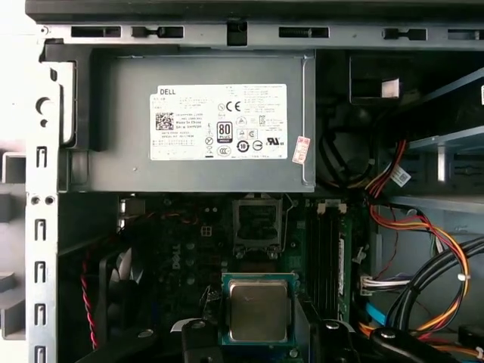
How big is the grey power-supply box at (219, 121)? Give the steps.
Actual size ≈ 12.2 cm
Edges: (102, 121), (314, 121)
Size in the image = 314 - 102 = 212 px
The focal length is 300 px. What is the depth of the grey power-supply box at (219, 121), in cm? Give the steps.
Depth = focal length × actual size / size in the image = 300 × 12.2 / 212 = 17.3 cm
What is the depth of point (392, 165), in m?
0.269
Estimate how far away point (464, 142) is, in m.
0.231
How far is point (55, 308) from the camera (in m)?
0.156
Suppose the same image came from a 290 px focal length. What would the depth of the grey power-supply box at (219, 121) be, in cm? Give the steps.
Depth = focal length × actual size / size in the image = 290 × 12.2 / 212 = 16.7 cm
